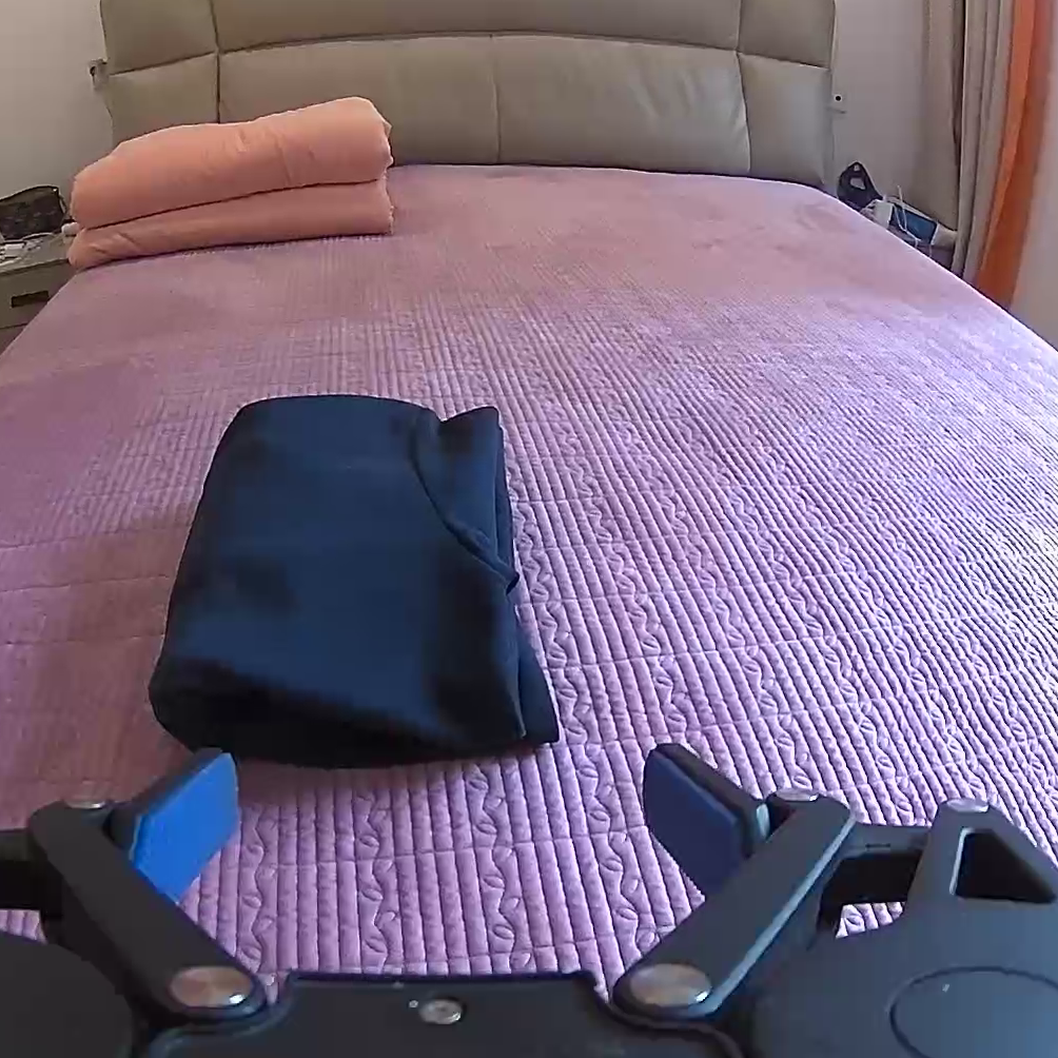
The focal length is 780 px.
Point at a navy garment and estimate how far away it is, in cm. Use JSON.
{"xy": [338, 623], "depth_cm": 45.8}
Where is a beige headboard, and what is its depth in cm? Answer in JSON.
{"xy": [502, 47], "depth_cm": 150.7}
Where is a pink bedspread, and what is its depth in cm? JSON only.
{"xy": [836, 532], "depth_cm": 61.7}
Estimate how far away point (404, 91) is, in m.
1.537
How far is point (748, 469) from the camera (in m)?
0.691
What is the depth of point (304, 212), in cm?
121.3
